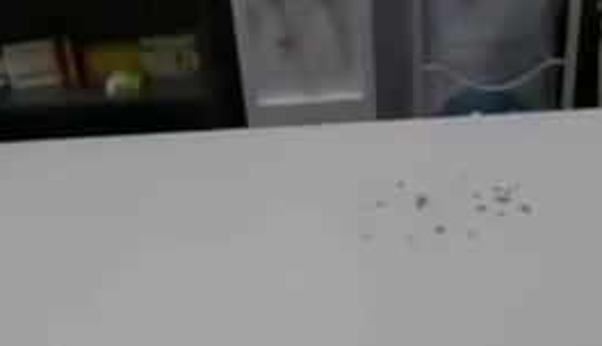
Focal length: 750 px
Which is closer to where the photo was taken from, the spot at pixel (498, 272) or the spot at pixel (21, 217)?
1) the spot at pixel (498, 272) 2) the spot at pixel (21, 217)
1) the spot at pixel (498, 272)
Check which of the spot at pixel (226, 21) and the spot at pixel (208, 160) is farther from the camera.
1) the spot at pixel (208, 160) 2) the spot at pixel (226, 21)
2) the spot at pixel (226, 21)
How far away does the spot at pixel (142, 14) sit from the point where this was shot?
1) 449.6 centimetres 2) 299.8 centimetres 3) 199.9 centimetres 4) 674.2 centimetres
3) 199.9 centimetres
